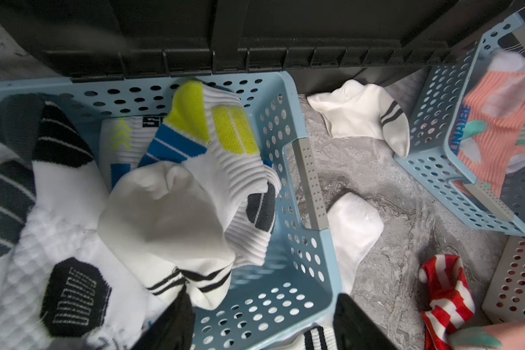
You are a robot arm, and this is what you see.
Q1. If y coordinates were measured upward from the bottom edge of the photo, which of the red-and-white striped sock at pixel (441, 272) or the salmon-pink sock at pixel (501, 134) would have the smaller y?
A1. the red-and-white striped sock

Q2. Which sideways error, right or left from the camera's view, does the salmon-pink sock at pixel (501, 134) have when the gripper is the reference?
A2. right

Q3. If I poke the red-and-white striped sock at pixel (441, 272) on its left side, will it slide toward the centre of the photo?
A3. no

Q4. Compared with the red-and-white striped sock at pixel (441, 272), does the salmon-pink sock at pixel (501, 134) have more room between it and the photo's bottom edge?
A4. yes

